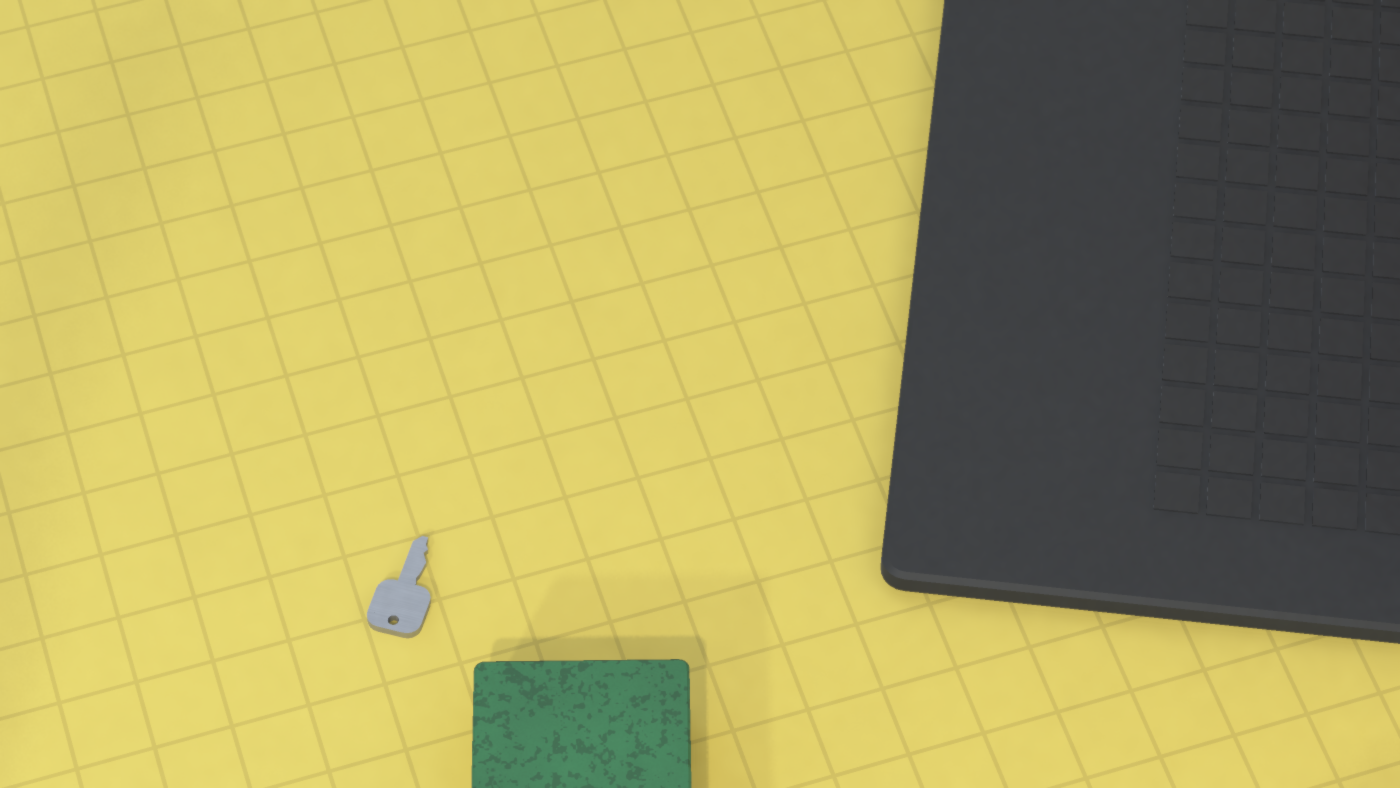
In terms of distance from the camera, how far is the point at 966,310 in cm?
144.4

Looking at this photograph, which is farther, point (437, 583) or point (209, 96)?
point (209, 96)

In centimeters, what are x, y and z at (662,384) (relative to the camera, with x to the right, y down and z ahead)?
(-1.4, -0.4, 143.9)

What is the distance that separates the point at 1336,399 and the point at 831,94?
0.238 metres

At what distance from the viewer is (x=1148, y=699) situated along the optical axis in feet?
4.475

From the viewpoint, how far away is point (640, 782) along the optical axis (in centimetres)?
130.4

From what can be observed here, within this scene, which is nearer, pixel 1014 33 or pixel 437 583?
pixel 437 583

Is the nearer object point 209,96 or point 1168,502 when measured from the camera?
point 1168,502

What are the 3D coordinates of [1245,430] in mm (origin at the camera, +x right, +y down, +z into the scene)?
(199, 13, 1413)

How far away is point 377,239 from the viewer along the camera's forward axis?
1476 millimetres

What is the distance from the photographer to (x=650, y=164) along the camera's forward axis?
58.94 inches

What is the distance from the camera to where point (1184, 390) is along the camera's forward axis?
1423 mm

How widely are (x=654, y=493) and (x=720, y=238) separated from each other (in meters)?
0.119

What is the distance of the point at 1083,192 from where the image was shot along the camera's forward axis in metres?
1.475

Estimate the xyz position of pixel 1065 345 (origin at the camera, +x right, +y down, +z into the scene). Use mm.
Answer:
(136, -18, 1435)

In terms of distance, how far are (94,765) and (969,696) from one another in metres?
0.308

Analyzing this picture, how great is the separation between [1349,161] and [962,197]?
15.0 cm

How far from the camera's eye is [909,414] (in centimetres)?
141.7

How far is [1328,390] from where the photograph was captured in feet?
4.668

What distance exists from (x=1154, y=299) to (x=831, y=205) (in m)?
0.131

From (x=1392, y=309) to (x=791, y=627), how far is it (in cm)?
26.1
